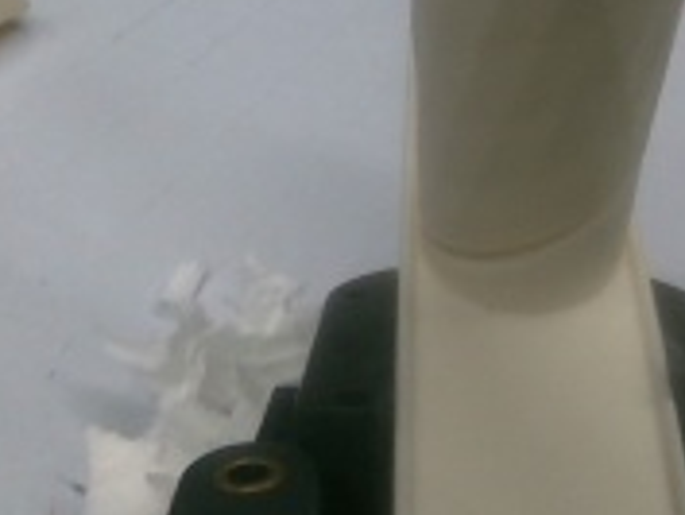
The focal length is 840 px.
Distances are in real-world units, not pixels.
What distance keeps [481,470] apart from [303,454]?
1.7 centimetres

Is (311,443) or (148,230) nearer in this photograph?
(311,443)

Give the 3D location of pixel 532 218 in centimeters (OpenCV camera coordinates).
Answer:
(2.0, -0.4, 8.8)

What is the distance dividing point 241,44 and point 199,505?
0.244m

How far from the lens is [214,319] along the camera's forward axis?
0.691ft

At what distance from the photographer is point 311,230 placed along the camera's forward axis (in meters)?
0.232

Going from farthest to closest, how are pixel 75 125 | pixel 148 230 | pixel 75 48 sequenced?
pixel 75 48, pixel 75 125, pixel 148 230

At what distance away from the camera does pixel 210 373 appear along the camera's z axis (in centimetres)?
19.8

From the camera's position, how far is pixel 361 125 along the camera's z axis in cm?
26.3

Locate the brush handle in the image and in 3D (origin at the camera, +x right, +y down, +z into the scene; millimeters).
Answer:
[547, 493], at (19, 22, 75)

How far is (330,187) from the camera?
244mm

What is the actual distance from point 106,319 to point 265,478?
0.481ft

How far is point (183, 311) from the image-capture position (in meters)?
0.212

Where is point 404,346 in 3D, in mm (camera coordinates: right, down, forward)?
(7, 9, 88)

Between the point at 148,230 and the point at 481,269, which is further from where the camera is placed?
the point at 148,230

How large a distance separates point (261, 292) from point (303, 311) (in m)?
0.013

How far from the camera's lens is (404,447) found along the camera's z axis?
0.080 metres

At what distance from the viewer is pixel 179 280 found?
0.220 meters
